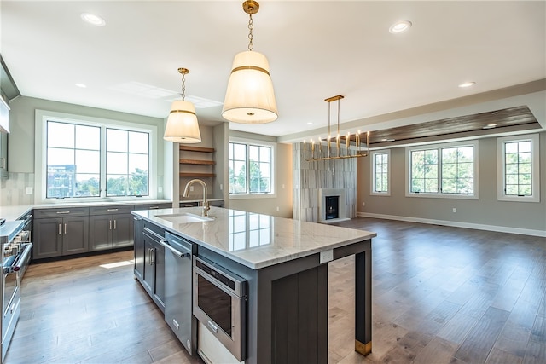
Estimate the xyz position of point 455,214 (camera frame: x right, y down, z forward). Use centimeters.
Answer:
(523, 93, 736)

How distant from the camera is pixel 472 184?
279 inches

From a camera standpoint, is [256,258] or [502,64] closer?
[256,258]

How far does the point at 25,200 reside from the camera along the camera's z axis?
13.6ft

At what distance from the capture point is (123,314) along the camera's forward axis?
2438mm

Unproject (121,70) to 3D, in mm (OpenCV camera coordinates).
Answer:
(-1866, -1377, 3156)

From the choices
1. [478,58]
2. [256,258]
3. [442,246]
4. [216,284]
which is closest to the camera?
[256,258]

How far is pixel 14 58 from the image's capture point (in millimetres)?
2859

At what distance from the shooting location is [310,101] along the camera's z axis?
4316mm

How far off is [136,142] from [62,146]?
119cm

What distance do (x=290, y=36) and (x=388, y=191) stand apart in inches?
302

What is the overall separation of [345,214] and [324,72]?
6.27 metres

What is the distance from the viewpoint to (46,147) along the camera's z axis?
172 inches

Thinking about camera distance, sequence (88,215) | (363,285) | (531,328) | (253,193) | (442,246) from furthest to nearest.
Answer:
(253,193) → (442,246) → (88,215) → (531,328) → (363,285)

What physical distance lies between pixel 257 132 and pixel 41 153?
4.51 metres

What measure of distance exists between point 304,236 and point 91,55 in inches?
118

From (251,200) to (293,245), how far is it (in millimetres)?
5506

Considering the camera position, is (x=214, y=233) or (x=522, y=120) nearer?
(x=214, y=233)

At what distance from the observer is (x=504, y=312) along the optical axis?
2.50 m

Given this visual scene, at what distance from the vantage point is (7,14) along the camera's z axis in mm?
2115

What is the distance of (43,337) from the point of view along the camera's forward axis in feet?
6.86

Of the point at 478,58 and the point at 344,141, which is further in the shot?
the point at 344,141

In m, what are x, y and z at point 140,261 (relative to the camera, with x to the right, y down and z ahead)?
(-1.53, 0.92, 2.96)
